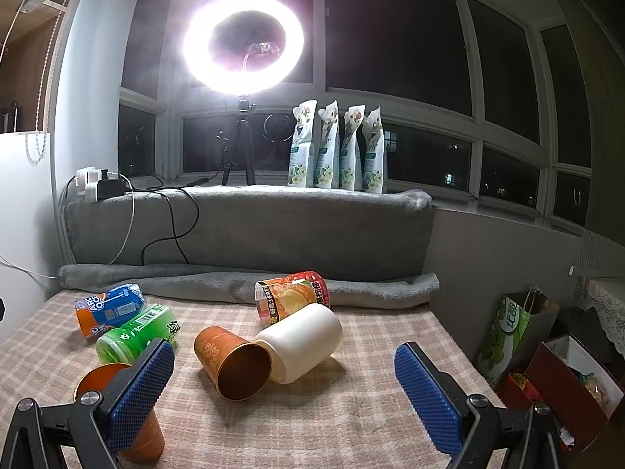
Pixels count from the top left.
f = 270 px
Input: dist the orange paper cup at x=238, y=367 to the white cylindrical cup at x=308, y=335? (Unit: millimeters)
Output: 94 mm.
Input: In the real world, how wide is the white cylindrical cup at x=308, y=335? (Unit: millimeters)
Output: 67 mm.
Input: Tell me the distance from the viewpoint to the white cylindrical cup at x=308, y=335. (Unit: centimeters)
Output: 29.8 cm.
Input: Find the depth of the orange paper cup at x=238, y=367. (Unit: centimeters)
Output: 30.7 cm.
